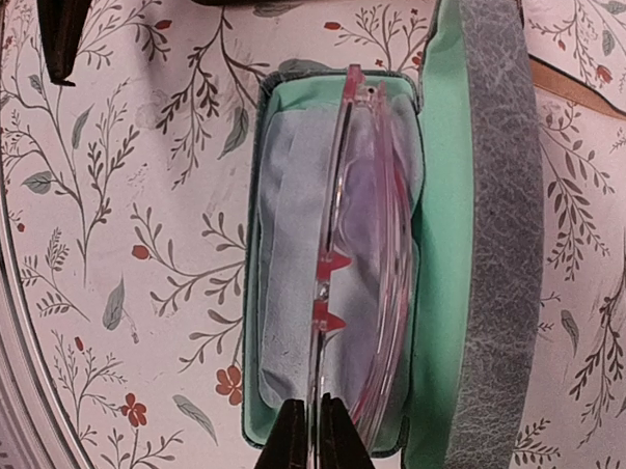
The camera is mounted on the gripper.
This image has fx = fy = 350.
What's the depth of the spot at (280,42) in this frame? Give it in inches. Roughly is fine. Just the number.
6
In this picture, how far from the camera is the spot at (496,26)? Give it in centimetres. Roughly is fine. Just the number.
6
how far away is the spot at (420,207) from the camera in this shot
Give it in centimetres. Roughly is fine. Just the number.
12
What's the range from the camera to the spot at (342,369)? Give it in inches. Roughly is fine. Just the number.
5
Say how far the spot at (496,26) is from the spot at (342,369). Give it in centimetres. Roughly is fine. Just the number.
11
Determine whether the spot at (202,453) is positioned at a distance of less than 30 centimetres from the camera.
yes
